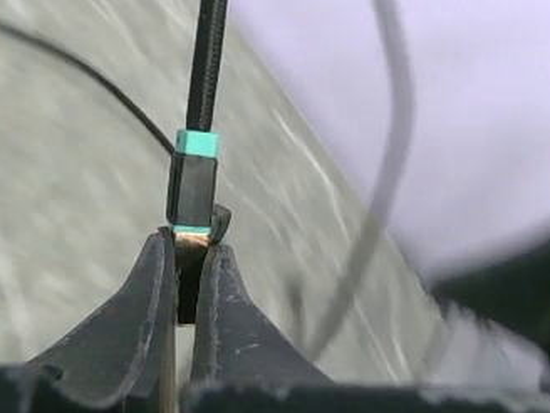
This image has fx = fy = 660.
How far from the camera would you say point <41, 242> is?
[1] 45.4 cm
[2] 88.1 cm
1
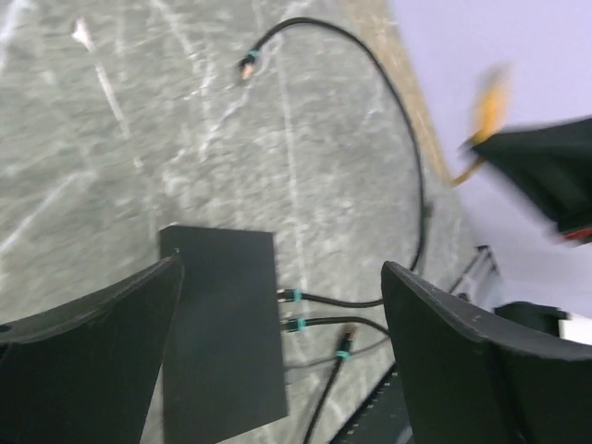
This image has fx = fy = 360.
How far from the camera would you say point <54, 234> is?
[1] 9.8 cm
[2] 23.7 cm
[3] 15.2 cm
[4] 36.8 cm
2
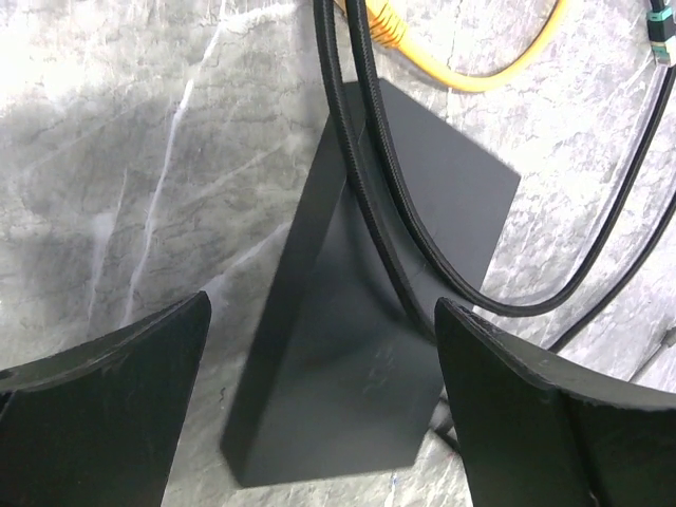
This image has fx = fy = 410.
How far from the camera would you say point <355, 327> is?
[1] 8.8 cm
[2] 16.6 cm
2
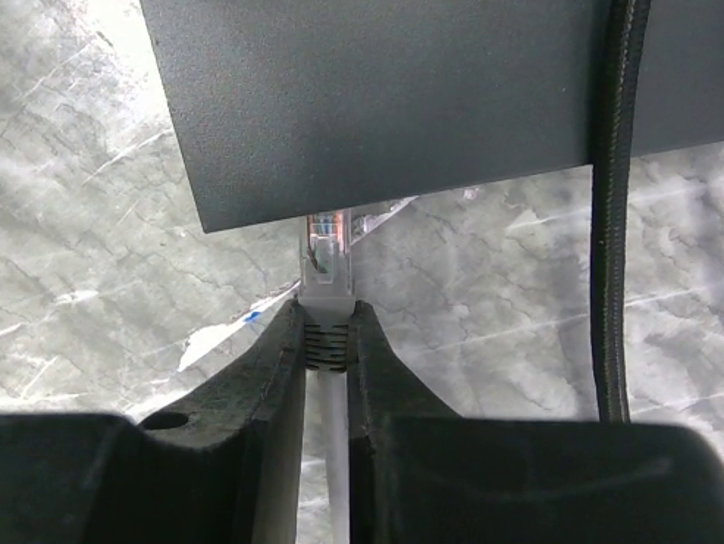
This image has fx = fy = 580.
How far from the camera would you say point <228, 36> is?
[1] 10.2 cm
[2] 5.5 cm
1
